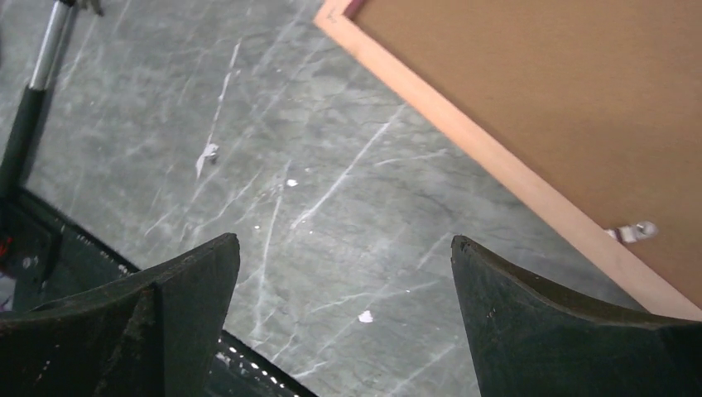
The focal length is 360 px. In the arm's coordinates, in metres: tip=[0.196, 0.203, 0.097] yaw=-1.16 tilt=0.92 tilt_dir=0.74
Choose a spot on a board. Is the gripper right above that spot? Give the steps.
Board: at (554, 83)
Spot straight below the gripper: (403, 224)
Offset right in the picture ≈ 0.085 m
Offset up in the picture ≈ 0.080 m
Picture right, in the arm's axes = (cos(yaw), sin(yaw)) = (cos(-1.16), sin(-1.16)) = (0.399, -0.917)
Picture up, in the arm's axes = (-sin(yaw), cos(yaw)) = (0.917, 0.399)
Move = offset right * picture right + offset up * picture up = 0.085 * (0.399, -0.917) + 0.080 * (0.917, 0.399) = (0.107, -0.046) m
Goal = tip + move = (0.196, 0.203) + (0.107, -0.046) = (0.303, 0.157) m
Length of the move = sqrt(0.107^2 + (-0.046)^2) = 0.116 m
Lined up (within 0.02 m)? 0.116 >= 0.02, so no
